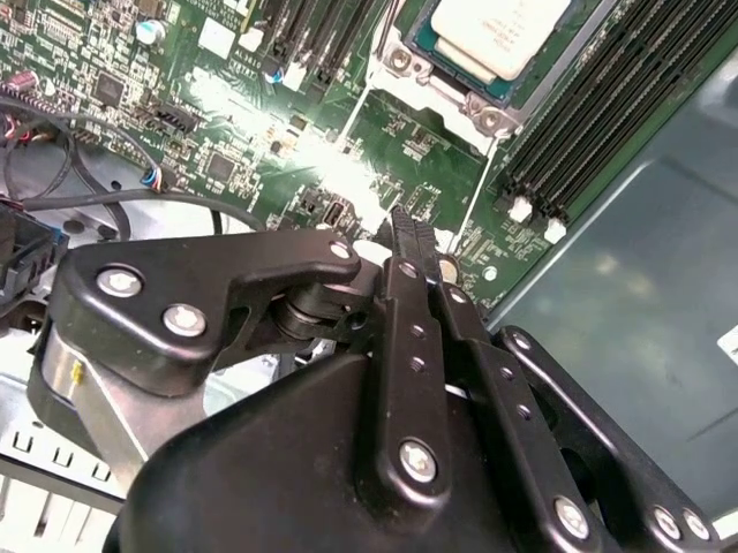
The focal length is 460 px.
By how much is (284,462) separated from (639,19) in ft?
0.690

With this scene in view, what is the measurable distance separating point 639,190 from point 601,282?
4.5 cm

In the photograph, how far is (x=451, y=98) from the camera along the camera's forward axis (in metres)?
0.194

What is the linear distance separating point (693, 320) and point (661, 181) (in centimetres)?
7.2

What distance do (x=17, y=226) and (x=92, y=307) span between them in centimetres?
16.5

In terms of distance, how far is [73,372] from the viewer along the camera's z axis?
0.070 meters

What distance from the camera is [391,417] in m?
0.067

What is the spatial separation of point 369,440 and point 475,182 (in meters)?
0.176

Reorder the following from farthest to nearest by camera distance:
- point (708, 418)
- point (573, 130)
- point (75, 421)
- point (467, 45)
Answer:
point (573, 130)
point (467, 45)
point (708, 418)
point (75, 421)

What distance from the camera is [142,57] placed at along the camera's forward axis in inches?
7.82

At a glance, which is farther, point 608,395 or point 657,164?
point 657,164

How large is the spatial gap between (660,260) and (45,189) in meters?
0.279

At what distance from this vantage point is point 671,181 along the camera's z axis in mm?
184

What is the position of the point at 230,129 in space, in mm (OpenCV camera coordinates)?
(-64, -68, 213)

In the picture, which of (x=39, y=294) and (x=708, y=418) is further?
(x=39, y=294)

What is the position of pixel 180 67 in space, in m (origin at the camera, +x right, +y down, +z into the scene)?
(-0.082, -0.091, 0.200)

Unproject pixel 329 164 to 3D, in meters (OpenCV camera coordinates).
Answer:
(-0.018, -0.053, 0.219)

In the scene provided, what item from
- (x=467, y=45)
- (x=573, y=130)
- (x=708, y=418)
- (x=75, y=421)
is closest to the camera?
(x=75, y=421)

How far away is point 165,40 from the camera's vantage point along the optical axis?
19.5 cm

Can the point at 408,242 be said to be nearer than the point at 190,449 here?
No

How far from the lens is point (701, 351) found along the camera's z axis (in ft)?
0.453

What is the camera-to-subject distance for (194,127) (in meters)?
0.214

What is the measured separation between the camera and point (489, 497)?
7.2cm
